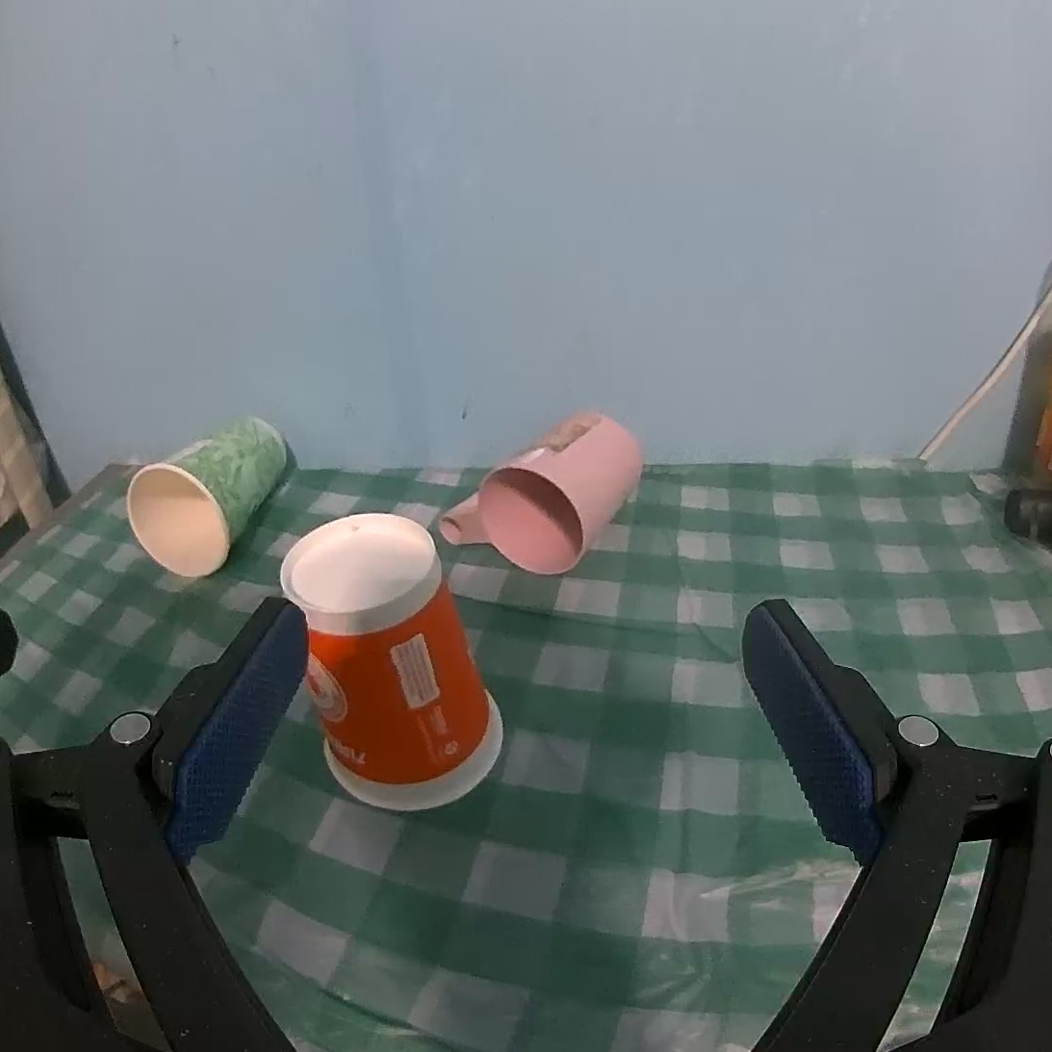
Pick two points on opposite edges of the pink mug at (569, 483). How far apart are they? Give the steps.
Real span ≈ 11.0 cm
Endpoints: (498, 550), (627, 431)
Span in pixels = √((627 − 498)² + (550 − 431)²) = 176 px
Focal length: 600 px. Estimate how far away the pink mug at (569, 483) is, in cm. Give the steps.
Distance from the camera = focal length × real span / span in pixels = 600 × 11.0 / 176 = 37.5 cm
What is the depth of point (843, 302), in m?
0.371
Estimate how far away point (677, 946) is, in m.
0.152
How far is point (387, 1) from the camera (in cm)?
31.3
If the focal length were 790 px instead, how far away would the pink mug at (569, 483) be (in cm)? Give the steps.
Distance from the camera = focal length × real span / span in pixels = 790 × 11.0 / 176 = 49.4 cm
